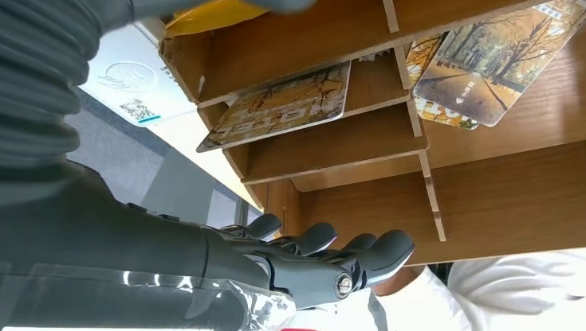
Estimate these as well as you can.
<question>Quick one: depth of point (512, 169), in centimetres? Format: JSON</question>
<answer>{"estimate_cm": 19.9}</answer>
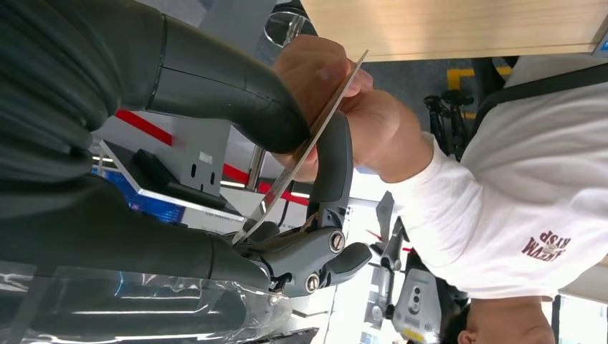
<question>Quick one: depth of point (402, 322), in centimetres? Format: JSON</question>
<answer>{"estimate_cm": 136.0}</answer>
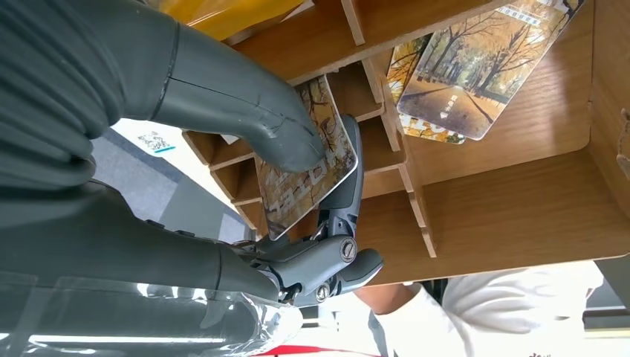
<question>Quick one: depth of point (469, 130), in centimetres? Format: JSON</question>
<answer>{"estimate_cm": 18.2}</answer>
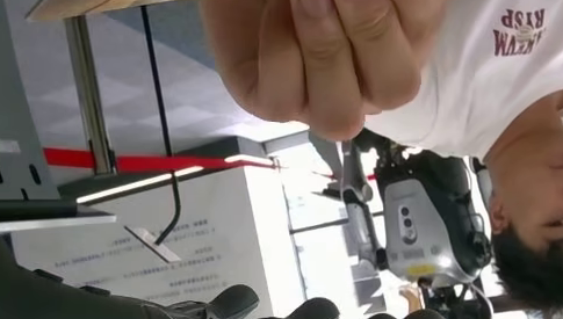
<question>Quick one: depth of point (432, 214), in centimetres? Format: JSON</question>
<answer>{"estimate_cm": 148.8}</answer>
